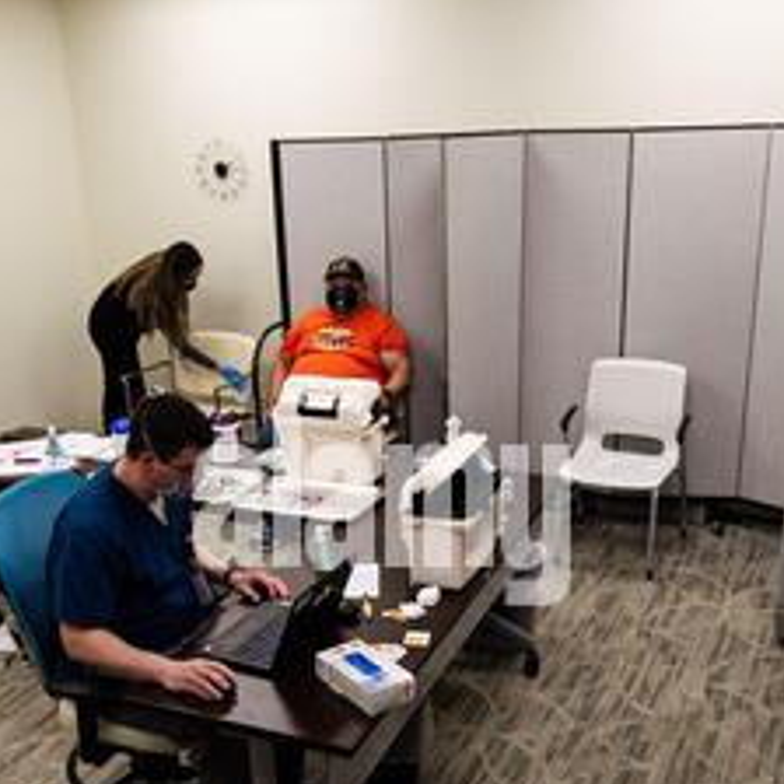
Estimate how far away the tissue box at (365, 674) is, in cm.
252.1
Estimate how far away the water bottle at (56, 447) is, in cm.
447.3
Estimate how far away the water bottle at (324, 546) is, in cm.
333.9
